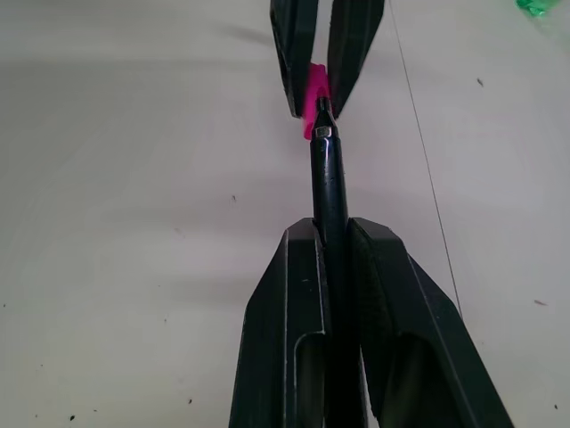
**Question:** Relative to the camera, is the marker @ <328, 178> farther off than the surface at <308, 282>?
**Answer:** yes

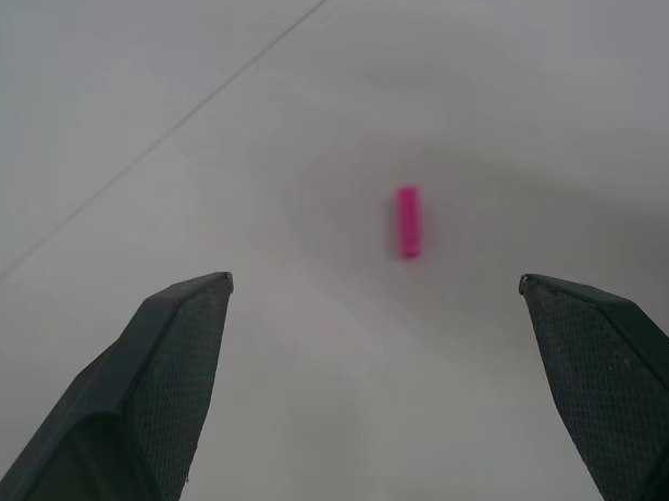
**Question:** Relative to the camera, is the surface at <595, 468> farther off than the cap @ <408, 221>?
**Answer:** no

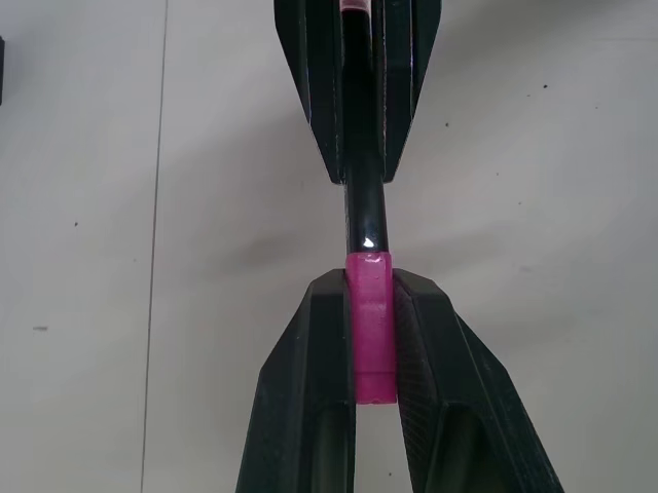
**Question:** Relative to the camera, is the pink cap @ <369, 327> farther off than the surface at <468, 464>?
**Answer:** yes

